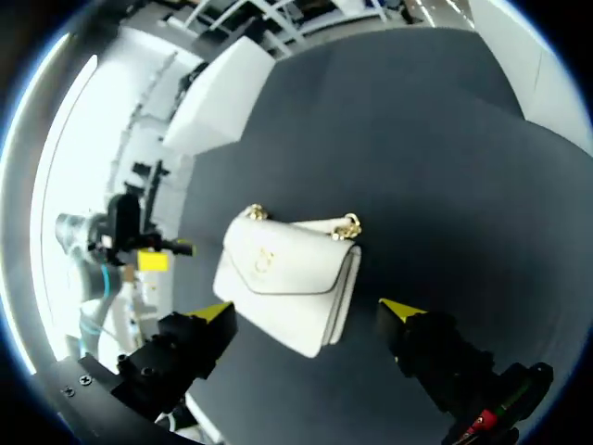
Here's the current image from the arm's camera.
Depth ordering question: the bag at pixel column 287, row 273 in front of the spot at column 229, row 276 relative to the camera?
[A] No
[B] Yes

B

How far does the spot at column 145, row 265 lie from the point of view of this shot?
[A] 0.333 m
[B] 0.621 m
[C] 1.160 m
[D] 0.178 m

D

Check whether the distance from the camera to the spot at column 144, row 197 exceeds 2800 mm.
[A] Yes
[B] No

B

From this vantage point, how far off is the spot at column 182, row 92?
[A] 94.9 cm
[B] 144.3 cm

B

